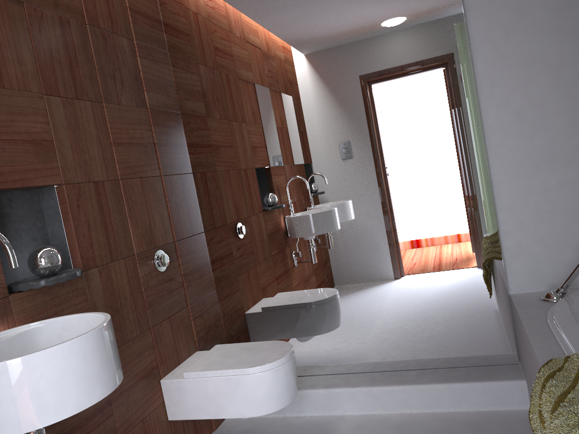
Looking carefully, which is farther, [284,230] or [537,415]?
[284,230]

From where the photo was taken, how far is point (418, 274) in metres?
2.36

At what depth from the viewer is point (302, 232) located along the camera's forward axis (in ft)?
8.22

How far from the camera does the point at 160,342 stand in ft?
7.07

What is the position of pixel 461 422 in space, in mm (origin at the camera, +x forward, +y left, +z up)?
(2124, -727, -871)

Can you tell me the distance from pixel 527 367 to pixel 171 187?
68.2 inches

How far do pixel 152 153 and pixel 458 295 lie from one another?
156 centimetres

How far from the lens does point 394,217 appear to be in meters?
2.36

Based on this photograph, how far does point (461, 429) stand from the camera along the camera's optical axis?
6.78 ft

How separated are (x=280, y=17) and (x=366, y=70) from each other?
1.62 ft

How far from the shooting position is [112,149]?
2.06m

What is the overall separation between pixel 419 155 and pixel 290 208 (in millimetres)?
670

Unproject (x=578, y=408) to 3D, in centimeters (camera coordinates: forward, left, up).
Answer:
(115, -66, -44)

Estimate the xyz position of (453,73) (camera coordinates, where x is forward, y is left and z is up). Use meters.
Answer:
(2.20, -0.72, 0.63)

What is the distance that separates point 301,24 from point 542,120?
45.8 inches

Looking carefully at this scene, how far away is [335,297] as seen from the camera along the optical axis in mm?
2495

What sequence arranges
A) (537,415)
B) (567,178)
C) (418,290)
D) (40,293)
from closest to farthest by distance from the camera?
(537,415)
(40,293)
(567,178)
(418,290)

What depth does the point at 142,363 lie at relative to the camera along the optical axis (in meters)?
2.03

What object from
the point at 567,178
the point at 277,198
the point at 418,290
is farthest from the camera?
the point at 277,198

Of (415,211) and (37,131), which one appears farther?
(415,211)

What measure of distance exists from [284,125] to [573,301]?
146 centimetres

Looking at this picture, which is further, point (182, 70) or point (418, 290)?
point (182, 70)

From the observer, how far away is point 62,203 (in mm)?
1782
